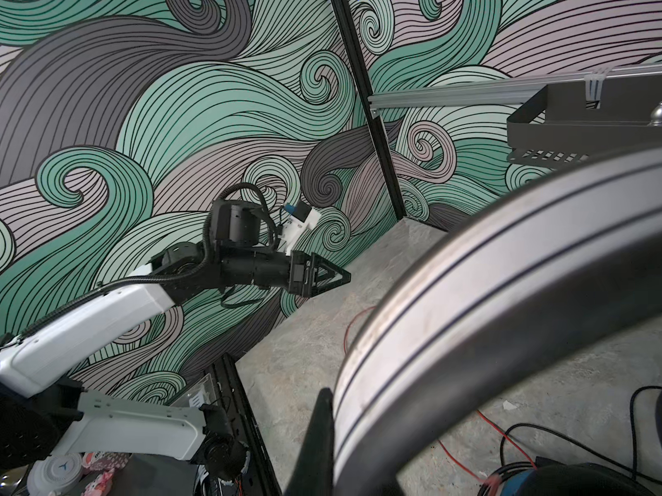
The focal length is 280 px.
The additional distance from the camera to the spot at pixel (457, 94), beyond the spot at pixel (99, 404), is 6 in.
Between the spot at pixel (292, 395) and the spot at pixel (25, 435), the lens is nearest to the spot at pixel (25, 435).
The depth of the spot at pixel (238, 277) is 17 in.
The estimated depth of the spot at pixel (225, 407) from the camera is 28 in.
A string stretched from the spot at pixel (25, 435) to the spot at pixel (292, 395) would measure 17 in.
The estimated depth of the spot at pixel (656, 72) from the camera is 13 in.
